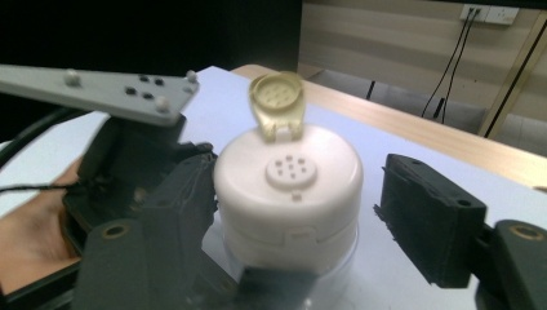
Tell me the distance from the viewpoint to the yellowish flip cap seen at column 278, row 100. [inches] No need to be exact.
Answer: 6 in
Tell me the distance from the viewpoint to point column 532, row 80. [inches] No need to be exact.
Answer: 43 in
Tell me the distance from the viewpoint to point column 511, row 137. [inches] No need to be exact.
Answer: 57 in
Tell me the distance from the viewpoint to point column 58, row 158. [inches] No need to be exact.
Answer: 13 in
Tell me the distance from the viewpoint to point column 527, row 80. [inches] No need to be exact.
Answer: 43 in
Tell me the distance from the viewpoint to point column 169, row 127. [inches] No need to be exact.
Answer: 5 in
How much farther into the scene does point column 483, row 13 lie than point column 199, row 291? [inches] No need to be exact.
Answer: 37 in
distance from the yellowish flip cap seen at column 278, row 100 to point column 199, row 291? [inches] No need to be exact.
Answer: 4 in
